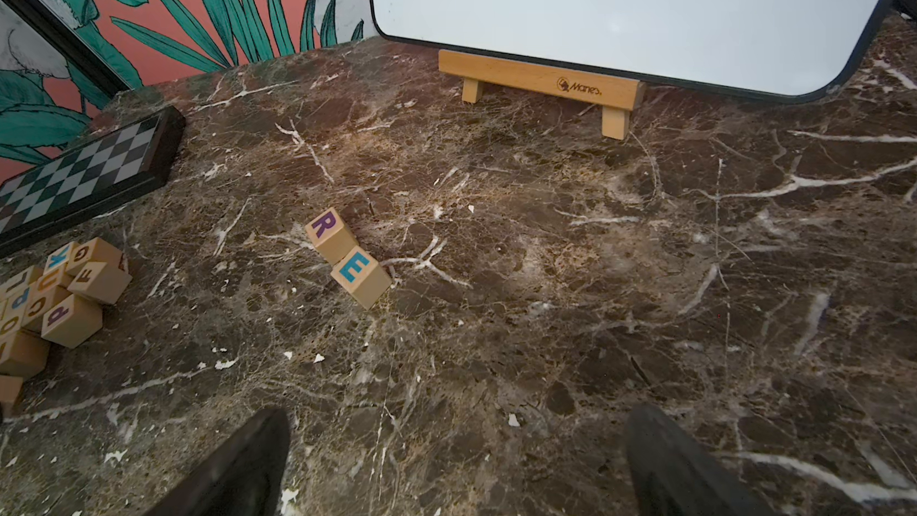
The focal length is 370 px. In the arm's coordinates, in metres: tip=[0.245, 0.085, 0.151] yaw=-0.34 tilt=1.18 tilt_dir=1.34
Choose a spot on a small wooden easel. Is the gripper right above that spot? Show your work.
Small wooden easel: pixel (616, 93)
Going straight down, the gripper lands at: (521, 490)
Gap right in the image ≈ 0.103 m
Gap up in the image ≈ 0.223 m
Image right, in the arm's axes = (cos(yaw), sin(yaw)) = (cos(-0.34), sin(-0.34)) = (0.943, -0.333)
Image up, in the arm's axes = (-sin(yaw), cos(yaw)) = (0.333, 0.943)
Move = gap right · image right + gap up · image up = 0.103 · (0.943, -0.333) + 0.223 · (0.333, 0.943) = (0.171, 0.176) m
Target = tip + move = (0.245, 0.085) + (0.171, 0.176) = (0.416, 0.261) m
Distance to move = √(0.171² + 0.176²) = 0.245 m
Lined up (within 0.02 m)? 0.245 ≥ 0.02, so no
